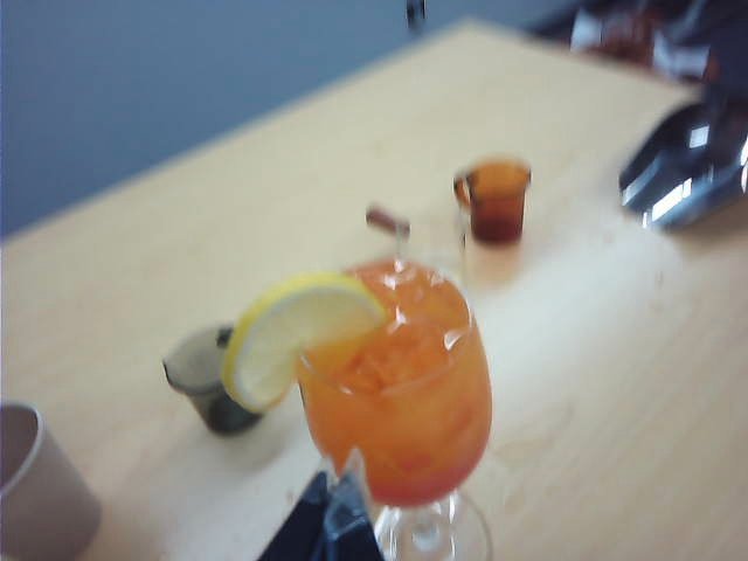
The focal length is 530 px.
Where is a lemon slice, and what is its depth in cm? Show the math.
Position in the image: (312, 309)
Edge pixels: (223, 383), (359, 280)
Size in pixels = √((359 - 223)² + (383 - 280)²) = 171 px
True size ≈ 5.5 cm
Distance = focal length · true size / size in pixels = 530 · 5.5 / 171 = 17.0 cm
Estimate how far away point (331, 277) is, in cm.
17.2
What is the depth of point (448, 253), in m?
0.515
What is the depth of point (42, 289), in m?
0.558
